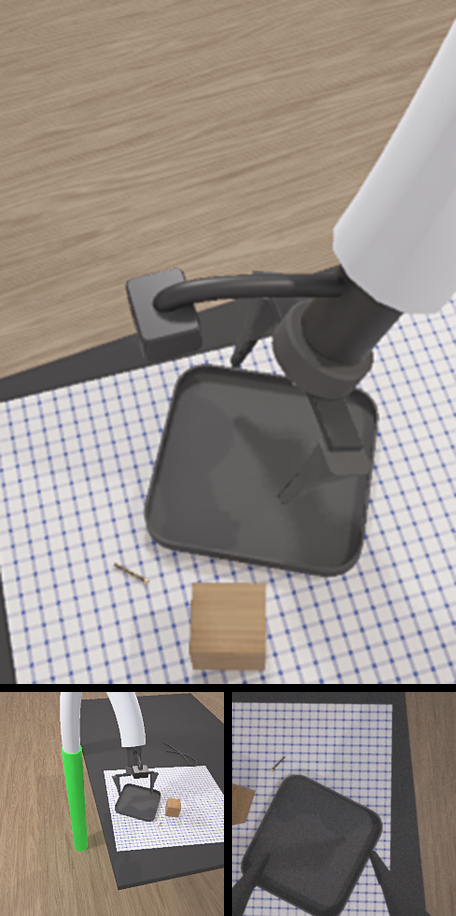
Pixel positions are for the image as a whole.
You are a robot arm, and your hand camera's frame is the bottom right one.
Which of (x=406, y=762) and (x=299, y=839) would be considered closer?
(x=299, y=839)

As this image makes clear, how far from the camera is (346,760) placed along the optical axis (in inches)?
6.94

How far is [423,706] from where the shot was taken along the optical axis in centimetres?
99.8

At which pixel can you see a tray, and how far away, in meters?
(313,846), 0.167 meters

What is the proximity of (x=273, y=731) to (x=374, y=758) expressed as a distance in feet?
0.487

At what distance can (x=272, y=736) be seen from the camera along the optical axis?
0.549ft

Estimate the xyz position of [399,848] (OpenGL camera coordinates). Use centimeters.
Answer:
(7.7, -6.3, -18.4)

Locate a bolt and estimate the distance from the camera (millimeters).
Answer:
[277, 764], 164 millimeters

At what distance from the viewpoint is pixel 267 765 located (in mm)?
166

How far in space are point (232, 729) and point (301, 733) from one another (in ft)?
0.321

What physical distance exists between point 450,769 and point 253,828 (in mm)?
1279

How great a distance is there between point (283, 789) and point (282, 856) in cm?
9.2

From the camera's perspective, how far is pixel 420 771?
3.242ft

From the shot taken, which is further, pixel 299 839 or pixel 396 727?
pixel 396 727

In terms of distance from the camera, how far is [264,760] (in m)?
0.166

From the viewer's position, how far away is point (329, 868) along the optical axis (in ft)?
0.554

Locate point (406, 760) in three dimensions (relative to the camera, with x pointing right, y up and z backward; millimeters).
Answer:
(87, 63, -187)

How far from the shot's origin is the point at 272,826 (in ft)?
0.533
